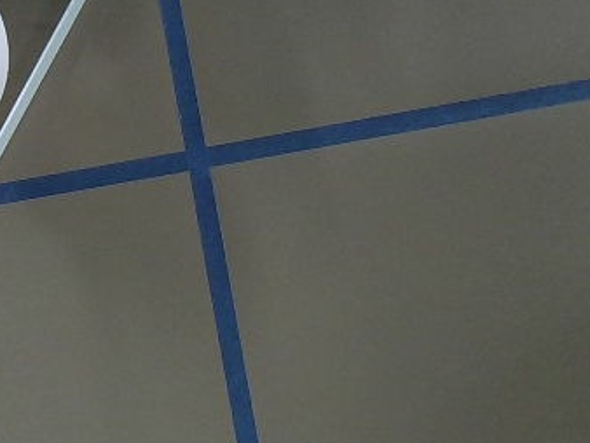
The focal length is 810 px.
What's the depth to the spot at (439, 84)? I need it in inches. Approx. 15.6 inches
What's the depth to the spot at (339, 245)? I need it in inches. Approx. 15.2 inches
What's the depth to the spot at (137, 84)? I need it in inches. Approx. 15.1 inches
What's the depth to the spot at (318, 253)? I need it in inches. Approx. 15.1 inches
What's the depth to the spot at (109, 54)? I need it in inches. Approx. 15.0 inches
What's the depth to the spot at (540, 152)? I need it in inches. Approx. 15.6 inches
